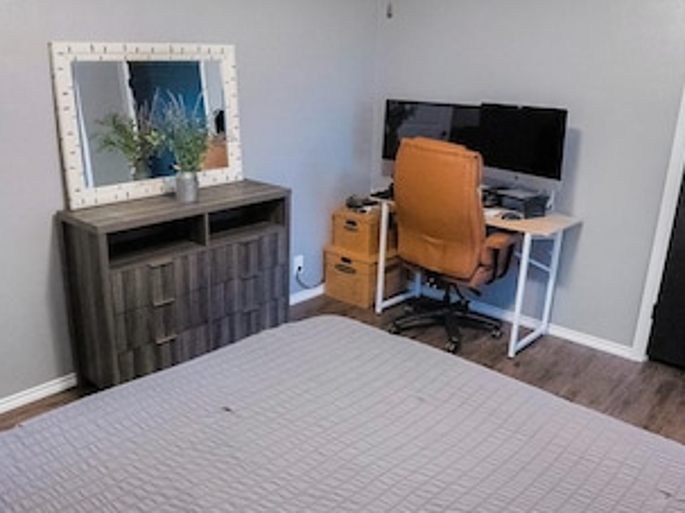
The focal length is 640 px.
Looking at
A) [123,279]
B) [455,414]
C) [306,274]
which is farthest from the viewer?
[306,274]

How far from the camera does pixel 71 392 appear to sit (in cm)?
299

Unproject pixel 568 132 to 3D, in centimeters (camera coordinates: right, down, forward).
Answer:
(123, -68, 358)

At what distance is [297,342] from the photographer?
2170mm

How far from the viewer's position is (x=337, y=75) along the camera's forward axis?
13.2ft

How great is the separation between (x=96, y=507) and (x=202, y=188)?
219 cm

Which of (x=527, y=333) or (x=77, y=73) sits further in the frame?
(x=527, y=333)

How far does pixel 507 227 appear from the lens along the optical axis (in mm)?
3351

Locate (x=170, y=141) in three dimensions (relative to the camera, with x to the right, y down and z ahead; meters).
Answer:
(-0.82, -0.54, 3.00)

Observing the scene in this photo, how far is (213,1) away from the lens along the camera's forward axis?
3.23m

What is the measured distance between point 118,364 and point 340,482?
1623 millimetres

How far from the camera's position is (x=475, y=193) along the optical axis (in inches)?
122

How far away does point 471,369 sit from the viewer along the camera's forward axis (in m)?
2.07

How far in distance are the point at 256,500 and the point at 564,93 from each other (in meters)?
2.93

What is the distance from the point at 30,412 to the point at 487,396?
208 centimetres

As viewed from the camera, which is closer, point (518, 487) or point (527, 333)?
point (518, 487)

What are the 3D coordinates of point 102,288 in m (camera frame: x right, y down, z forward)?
(-1.03, 0.14, 2.68)

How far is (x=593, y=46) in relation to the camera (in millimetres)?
3398

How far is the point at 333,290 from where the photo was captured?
168 inches

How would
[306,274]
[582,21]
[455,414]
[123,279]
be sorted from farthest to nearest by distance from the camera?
[306,274] > [582,21] > [123,279] > [455,414]

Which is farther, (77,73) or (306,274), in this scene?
(306,274)

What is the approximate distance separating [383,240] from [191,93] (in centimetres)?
143

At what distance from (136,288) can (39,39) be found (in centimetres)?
111
